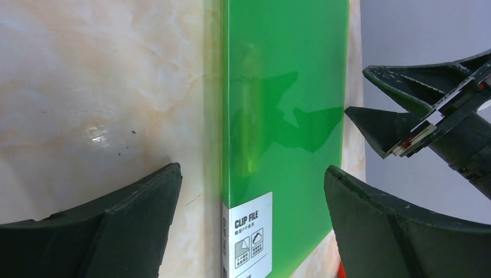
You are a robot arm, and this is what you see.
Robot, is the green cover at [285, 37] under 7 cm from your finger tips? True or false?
false
